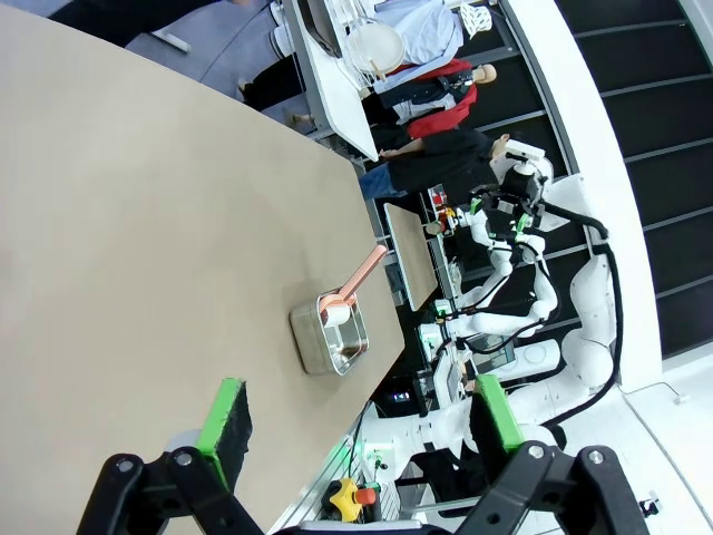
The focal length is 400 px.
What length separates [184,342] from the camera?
387mm

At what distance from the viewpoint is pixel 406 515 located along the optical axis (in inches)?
47.15

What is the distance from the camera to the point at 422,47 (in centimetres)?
203.5

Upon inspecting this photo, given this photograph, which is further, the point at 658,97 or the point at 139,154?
the point at 658,97

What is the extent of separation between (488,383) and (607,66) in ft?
15.897

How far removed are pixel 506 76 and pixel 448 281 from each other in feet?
8.144

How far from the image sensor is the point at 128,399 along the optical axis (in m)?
0.299

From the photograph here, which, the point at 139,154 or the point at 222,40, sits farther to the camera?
the point at 222,40

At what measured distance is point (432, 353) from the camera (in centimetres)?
208.7

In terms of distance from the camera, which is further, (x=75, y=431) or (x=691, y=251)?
(x=691, y=251)

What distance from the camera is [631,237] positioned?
350.5 cm

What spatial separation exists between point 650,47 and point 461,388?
14.197ft

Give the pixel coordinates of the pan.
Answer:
(332, 333)

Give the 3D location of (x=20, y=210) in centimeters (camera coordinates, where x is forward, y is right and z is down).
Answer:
(23.6, -26.2, -5.0)

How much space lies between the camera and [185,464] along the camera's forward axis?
9.7 centimetres

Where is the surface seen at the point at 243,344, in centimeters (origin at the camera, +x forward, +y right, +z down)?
(48.0, -13.8, 8.7)

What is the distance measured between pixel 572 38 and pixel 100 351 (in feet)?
16.138

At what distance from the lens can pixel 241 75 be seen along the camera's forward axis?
2.378 m
